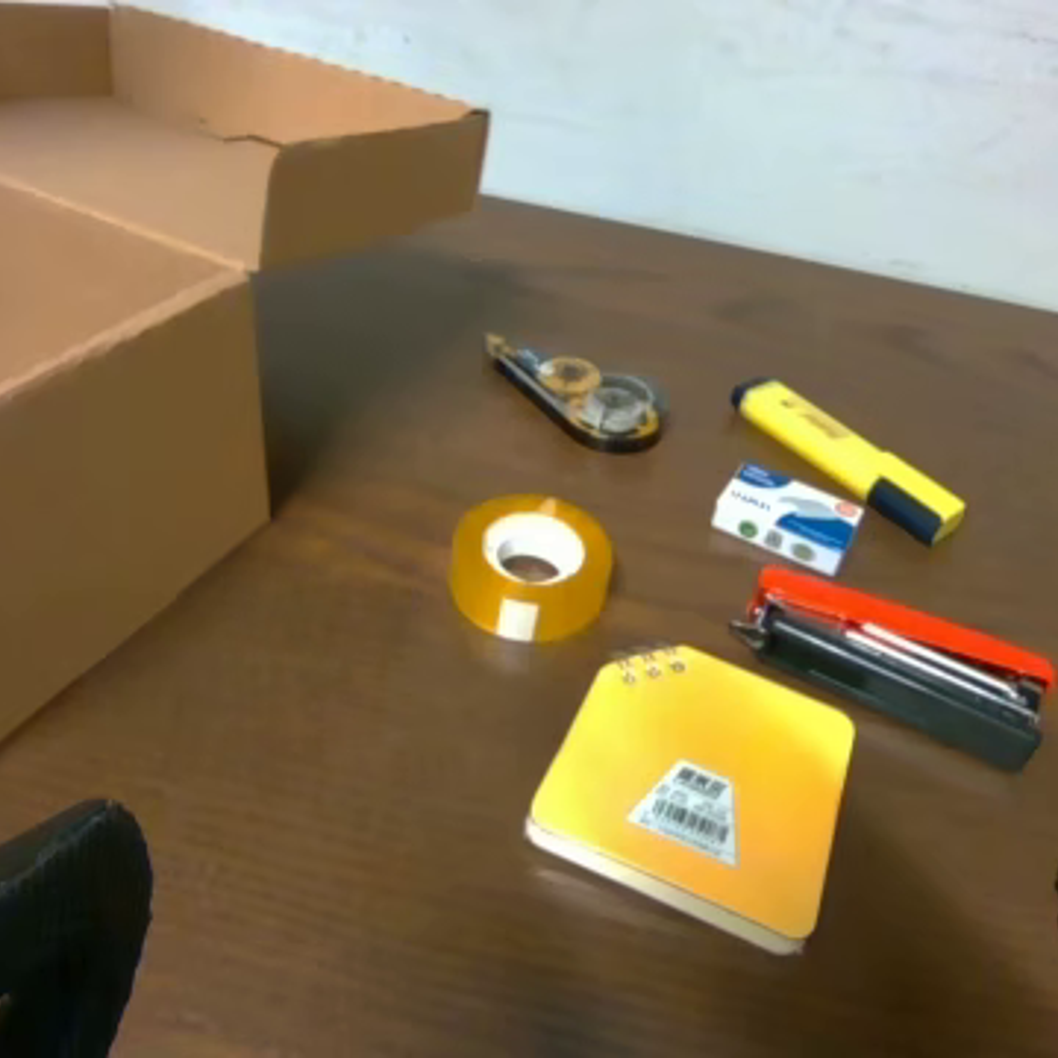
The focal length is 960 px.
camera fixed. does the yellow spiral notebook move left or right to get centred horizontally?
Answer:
left
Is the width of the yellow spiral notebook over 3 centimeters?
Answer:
yes
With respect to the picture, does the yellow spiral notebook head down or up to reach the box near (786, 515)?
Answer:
up
